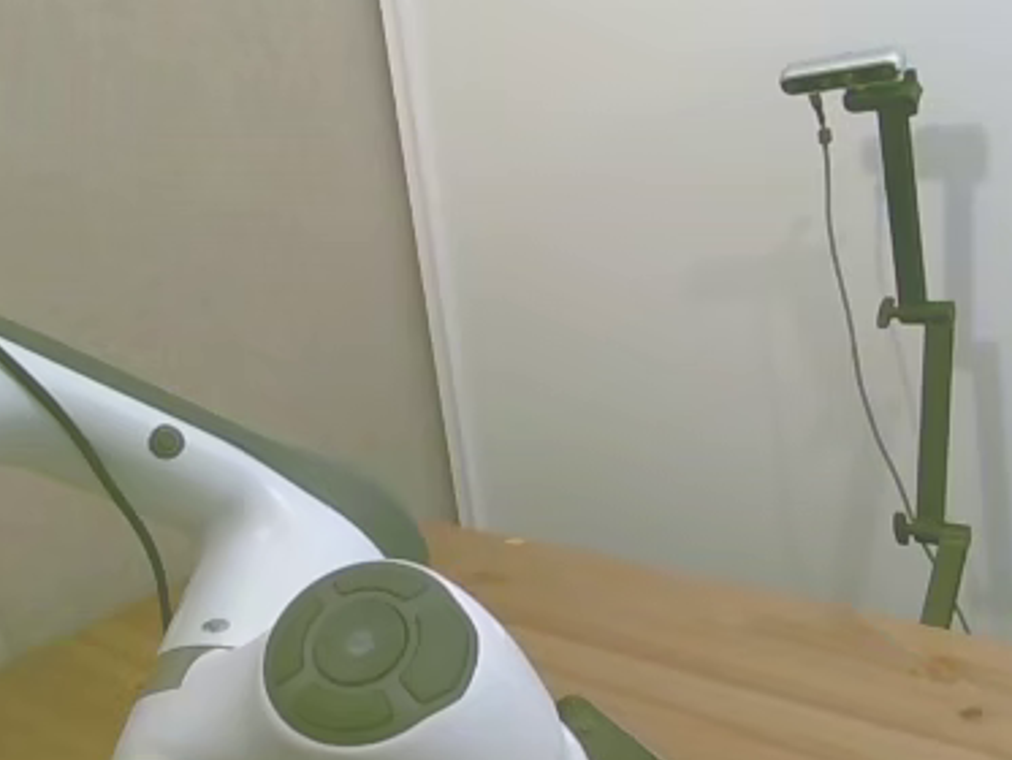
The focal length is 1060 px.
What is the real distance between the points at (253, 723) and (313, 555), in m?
0.093
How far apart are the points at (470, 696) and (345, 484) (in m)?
0.147
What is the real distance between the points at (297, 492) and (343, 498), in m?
0.020
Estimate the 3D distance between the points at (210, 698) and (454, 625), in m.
0.099
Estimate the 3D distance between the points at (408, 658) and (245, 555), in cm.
12.6
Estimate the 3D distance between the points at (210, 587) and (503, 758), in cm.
15.1
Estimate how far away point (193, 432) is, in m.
0.441
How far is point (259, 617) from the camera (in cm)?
41.9
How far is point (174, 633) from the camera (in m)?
0.432
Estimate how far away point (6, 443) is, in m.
0.406
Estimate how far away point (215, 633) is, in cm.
41.7
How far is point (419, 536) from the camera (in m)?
0.483
